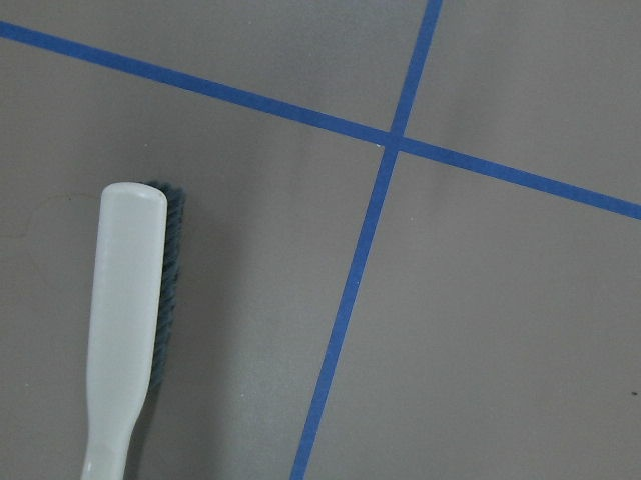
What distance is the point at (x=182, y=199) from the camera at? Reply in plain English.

The point at (x=182, y=199) lies at roughly 321 millimetres from the camera.

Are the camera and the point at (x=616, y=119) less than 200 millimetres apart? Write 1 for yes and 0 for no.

0

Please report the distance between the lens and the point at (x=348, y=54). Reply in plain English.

The distance between the camera and the point at (x=348, y=54) comes out to 317 millimetres.

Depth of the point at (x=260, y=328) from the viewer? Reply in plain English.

The point at (x=260, y=328) lies at roughly 333 millimetres from the camera.

